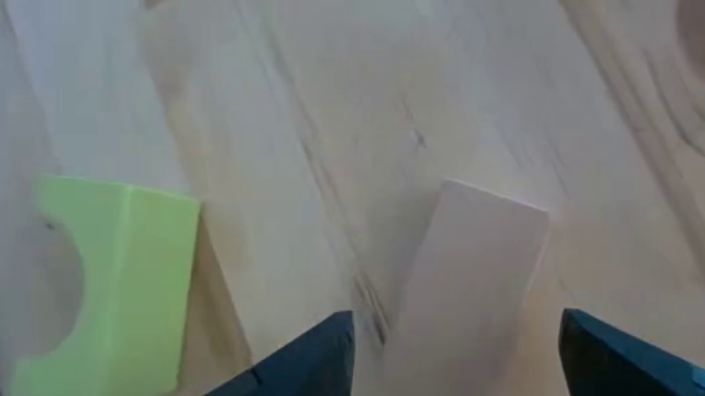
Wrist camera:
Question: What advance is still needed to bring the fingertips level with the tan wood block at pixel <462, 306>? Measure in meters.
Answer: Around 0.007 meters forward.

